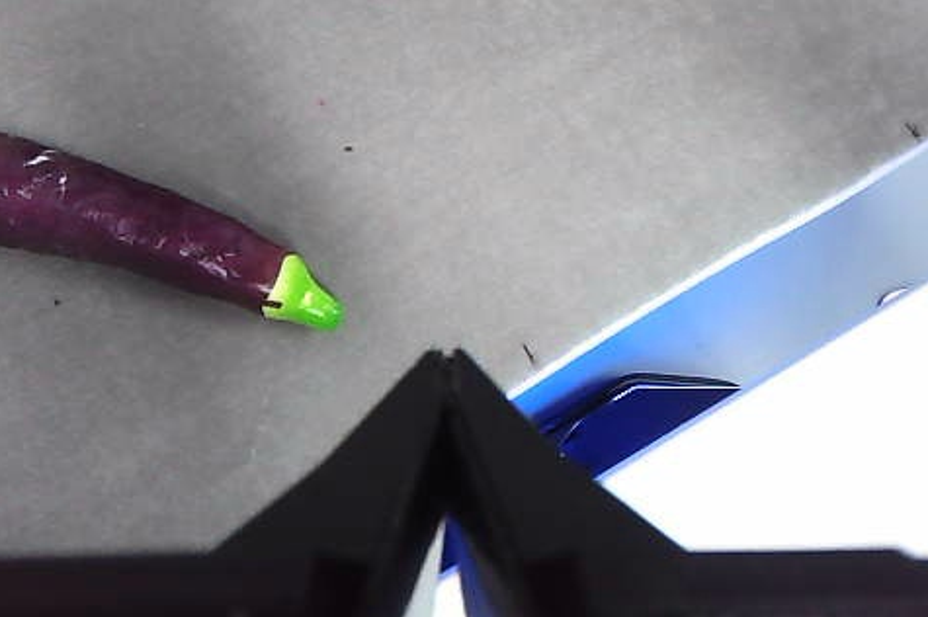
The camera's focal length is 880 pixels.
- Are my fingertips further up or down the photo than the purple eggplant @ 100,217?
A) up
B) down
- B
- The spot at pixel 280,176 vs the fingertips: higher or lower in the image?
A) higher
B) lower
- A
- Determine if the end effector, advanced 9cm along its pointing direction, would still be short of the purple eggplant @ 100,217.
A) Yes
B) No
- A
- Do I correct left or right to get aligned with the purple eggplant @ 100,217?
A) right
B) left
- B
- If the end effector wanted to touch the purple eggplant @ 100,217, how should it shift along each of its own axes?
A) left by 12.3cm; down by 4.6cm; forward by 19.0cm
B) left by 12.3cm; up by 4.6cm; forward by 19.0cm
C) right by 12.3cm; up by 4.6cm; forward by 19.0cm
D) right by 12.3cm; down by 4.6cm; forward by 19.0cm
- A
